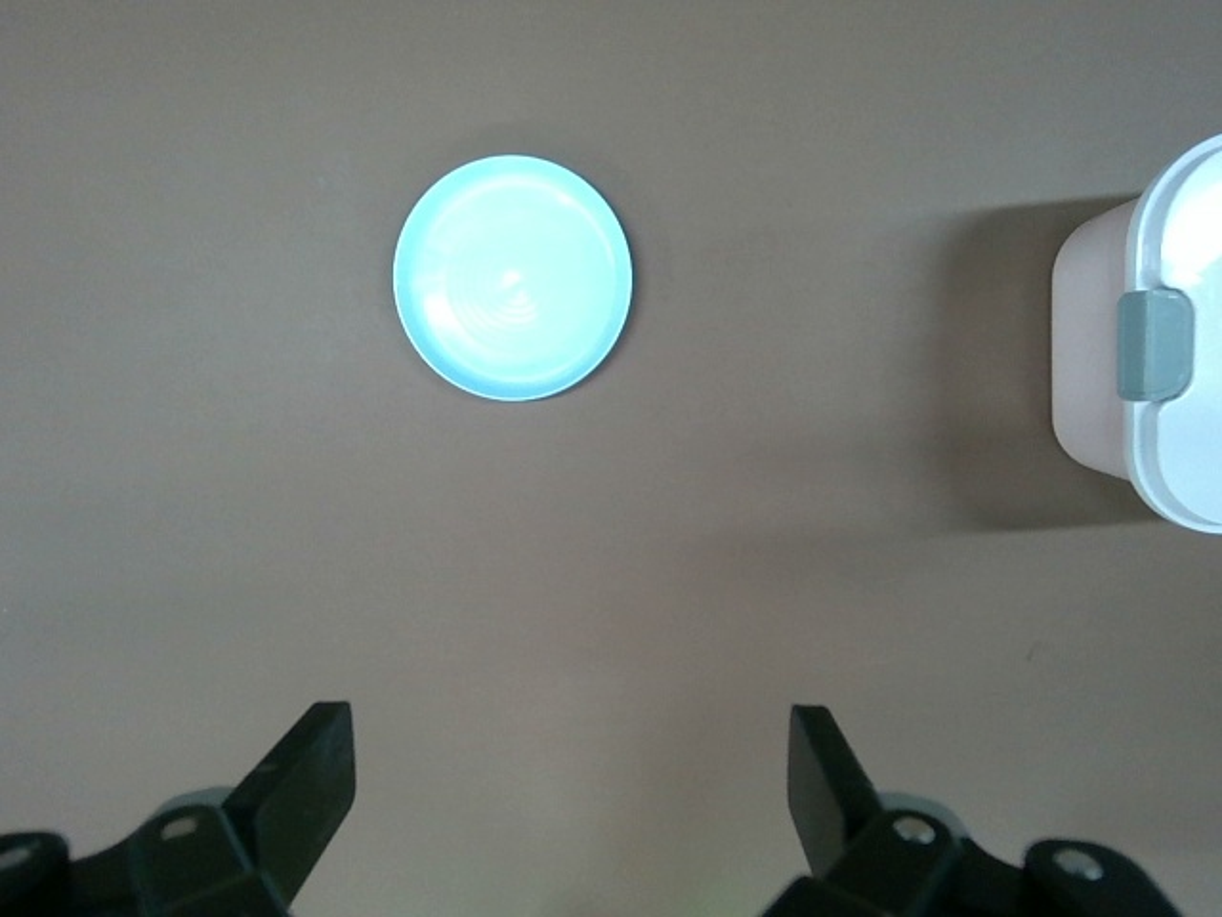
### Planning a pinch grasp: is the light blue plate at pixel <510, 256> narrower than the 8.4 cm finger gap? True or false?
false

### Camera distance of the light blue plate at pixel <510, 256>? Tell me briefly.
58.1 cm, roughly.

